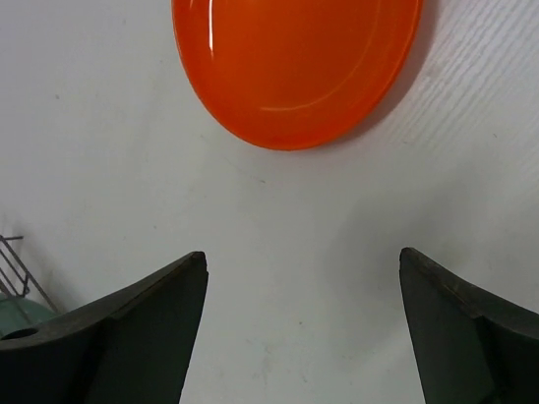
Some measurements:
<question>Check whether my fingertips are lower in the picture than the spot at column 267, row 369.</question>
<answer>no</answer>
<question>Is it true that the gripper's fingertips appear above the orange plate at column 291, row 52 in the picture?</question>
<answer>no</answer>
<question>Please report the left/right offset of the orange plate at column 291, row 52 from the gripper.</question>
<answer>0.8 cm left</answer>
